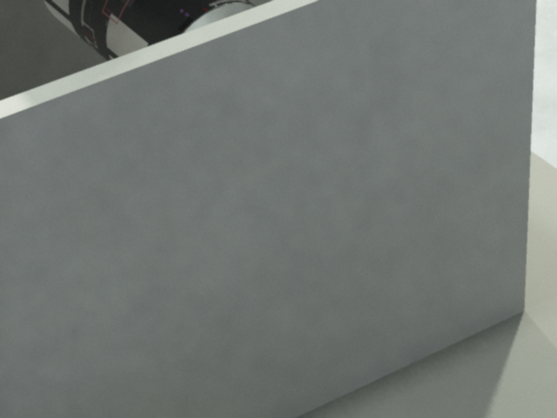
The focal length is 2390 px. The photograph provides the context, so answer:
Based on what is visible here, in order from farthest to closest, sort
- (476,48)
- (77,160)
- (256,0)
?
1. (256,0)
2. (476,48)
3. (77,160)

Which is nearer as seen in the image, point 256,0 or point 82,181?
point 82,181

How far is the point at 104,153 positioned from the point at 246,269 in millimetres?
111

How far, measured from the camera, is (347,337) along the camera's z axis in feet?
3.702

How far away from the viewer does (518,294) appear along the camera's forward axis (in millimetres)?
1189

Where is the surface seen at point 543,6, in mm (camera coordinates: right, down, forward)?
(347, -265, 3130)

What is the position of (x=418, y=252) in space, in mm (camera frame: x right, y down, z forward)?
(66, 20, 1130)

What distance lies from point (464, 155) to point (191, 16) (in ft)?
0.470

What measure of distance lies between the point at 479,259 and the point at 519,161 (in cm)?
5.3

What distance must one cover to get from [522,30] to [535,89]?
187.3cm

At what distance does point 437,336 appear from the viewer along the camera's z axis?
1.167m

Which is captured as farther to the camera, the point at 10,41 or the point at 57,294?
the point at 10,41

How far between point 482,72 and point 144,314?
0.195 meters

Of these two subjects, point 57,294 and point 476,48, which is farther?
point 476,48

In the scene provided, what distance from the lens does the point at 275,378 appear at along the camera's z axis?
1112 millimetres

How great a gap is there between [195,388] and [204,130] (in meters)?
0.135

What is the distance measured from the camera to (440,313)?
1160 mm

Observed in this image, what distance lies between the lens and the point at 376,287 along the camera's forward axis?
112.4cm

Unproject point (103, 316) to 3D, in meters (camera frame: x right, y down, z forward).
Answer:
(-0.075, 0.046, 1.029)

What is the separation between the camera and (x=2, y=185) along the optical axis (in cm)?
96.2

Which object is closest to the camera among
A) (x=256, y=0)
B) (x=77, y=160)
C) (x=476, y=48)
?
(x=77, y=160)

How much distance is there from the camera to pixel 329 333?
112.0cm

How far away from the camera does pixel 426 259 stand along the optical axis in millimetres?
1136
